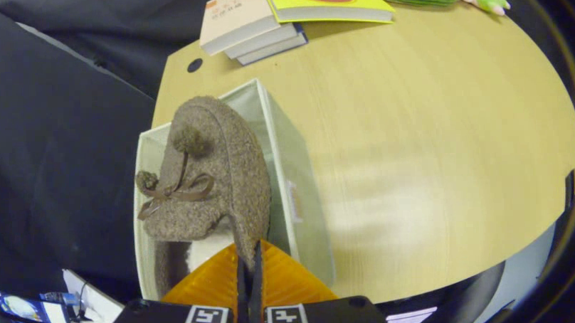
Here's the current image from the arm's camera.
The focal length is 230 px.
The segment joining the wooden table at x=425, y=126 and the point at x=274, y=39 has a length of 14 inches.
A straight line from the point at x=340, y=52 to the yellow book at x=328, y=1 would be 5 inches long.
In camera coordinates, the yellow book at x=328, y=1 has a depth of 15 inches.
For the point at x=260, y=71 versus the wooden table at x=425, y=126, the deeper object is the point at x=260, y=71.
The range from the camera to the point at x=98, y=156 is 26 inches.
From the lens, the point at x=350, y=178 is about 13 inches away.
